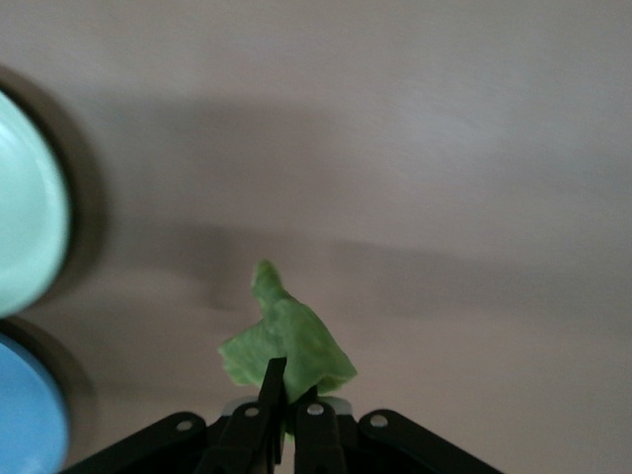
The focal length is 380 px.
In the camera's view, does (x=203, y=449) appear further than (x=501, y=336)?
No

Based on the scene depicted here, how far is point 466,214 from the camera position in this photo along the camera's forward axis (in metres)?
0.29

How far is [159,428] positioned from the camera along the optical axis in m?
0.11

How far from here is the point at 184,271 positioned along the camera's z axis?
311 millimetres

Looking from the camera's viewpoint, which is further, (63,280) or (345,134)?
(63,280)

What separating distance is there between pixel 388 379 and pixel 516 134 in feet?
0.74

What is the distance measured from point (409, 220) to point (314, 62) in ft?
0.44

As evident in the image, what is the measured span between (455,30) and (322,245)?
17.9 centimetres

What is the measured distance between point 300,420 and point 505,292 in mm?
254

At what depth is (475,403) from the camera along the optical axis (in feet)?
1.12

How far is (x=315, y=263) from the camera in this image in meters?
0.31

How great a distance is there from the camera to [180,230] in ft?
0.99

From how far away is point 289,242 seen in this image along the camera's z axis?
0.30 m

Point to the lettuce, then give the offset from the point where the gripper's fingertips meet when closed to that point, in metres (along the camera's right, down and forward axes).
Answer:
(286, 347), offset (-0.003, -0.013, 0.002)

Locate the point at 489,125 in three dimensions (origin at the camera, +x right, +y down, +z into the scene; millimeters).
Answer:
(124, -82, 276)

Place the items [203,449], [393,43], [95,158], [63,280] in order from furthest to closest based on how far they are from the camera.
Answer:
[63,280]
[95,158]
[393,43]
[203,449]

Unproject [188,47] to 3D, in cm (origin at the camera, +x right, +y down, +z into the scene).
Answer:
(-9.1, -13.3, 26.4)

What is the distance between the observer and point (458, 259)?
30.4 centimetres
